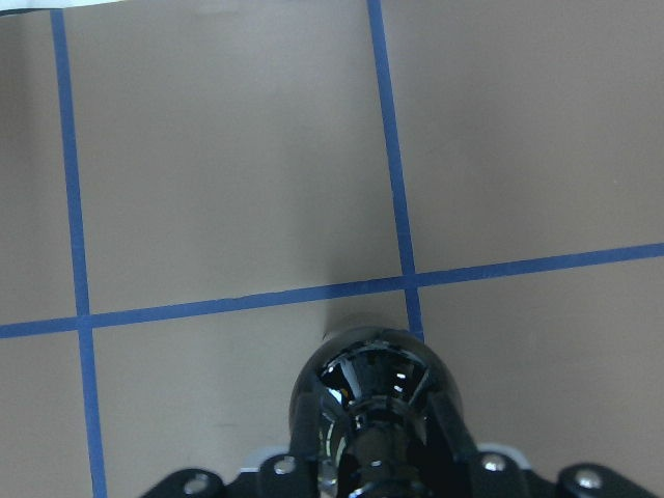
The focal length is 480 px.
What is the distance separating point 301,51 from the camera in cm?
36.4

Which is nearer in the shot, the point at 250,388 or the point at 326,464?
the point at 326,464

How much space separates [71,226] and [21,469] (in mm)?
181

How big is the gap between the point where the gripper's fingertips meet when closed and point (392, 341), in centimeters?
4.9

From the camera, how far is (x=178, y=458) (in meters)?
0.347

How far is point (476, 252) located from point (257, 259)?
0.530ft

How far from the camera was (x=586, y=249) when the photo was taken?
353mm

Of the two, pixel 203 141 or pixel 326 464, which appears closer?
pixel 326 464

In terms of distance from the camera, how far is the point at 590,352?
0.348 m

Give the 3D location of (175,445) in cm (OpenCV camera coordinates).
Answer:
(-11.6, 14.3, 34.7)

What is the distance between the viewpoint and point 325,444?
0.576 feet

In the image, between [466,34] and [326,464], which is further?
[466,34]

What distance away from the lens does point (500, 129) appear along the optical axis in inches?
14.11

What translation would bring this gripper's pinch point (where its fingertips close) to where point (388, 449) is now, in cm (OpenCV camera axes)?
(0.4, 0.2, -1.8)

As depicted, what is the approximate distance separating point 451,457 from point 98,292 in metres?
0.311

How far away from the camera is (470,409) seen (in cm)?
34.7

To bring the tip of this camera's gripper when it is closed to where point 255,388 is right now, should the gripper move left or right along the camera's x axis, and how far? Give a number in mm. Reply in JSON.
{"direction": "left", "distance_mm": 71}

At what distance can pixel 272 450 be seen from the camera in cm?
34.6

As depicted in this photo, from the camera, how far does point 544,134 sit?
1.174ft

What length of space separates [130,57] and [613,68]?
366 mm

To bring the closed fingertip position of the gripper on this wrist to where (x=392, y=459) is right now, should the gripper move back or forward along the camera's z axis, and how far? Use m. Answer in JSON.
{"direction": "back", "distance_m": 0.023}

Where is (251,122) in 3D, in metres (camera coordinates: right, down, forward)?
(-0.064, -0.094, 0.361)

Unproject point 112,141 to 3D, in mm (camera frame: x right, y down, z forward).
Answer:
(-169, -80, 361)

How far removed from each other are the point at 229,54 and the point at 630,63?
0.994 ft

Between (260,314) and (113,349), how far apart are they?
0.364ft
